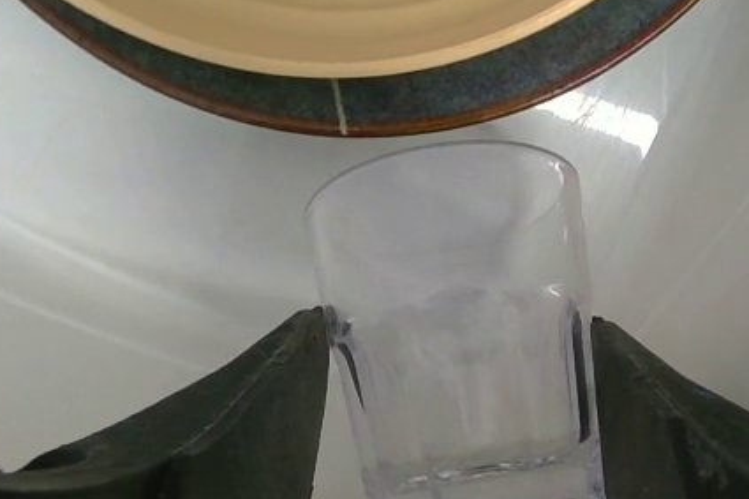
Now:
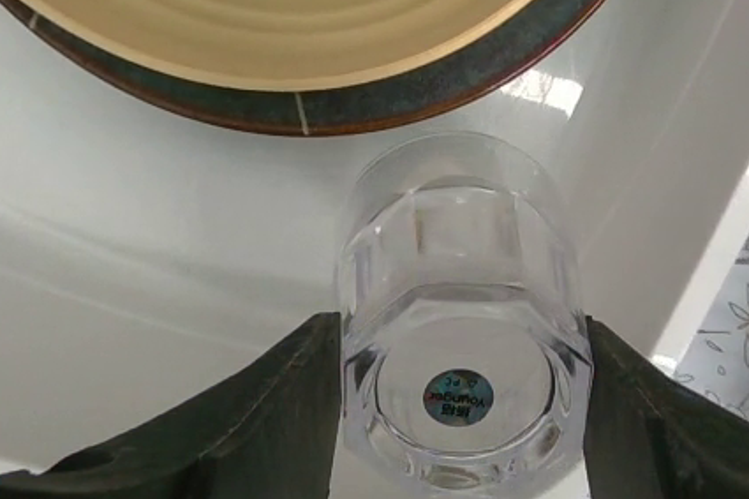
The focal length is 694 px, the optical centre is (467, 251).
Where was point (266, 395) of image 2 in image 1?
on the gripper
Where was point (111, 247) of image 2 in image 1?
[112, 261]
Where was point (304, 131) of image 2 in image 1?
[341, 130]
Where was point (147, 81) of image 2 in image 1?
[154, 64]
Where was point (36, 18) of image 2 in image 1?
out of view
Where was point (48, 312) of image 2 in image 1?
[31, 336]
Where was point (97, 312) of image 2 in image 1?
[90, 338]
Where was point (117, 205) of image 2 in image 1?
[120, 212]
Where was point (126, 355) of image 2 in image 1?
[118, 391]
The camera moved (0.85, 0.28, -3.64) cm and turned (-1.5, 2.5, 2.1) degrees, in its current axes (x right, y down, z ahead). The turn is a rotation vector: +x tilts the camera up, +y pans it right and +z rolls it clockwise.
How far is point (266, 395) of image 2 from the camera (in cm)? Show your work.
In image 1: it moves with the camera, so can't triangulate
Estimated depth ≈ 9.7 cm
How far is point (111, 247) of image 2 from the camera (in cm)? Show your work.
In image 1: (112, 261)
Lens distortion: small
Without the rotation = (112, 261) rotated by (1.5, -2.5, -2.1) degrees = (73, 257)
Disparity in x = 73 − 111 = -38 px
Pixels from centre = 73 − 467 = -394 px
Depth = (focal length × move right − pixels from centre × move ahead) ÷ disparity = (694 × 0.85 − (-394) × (-3.64)) ÷ (-38) = (589.9 − 1434.16) ÷ (-38) = -844.26 ÷ (-38) = 22.2 cm
